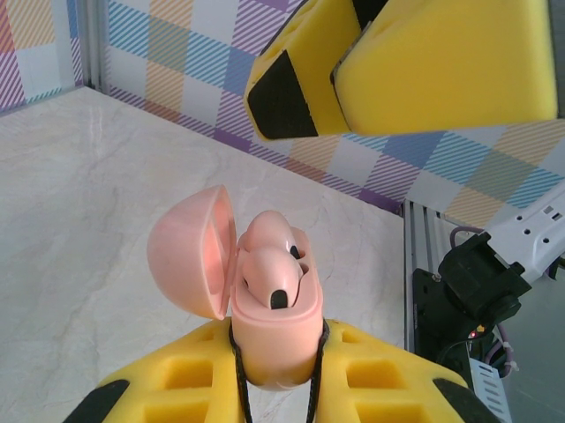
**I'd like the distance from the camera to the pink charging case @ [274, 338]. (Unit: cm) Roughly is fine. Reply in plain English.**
The picture puts the pink charging case @ [274, 338] at a depth of 7 cm.

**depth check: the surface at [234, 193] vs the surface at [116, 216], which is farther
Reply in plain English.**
For the surface at [234, 193] versus the surface at [116, 216], the deeper object is the surface at [234, 193].

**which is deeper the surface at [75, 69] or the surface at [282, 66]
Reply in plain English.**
Checking the surface at [75, 69] against the surface at [282, 66], the farther from the camera turns out to be the surface at [75, 69].

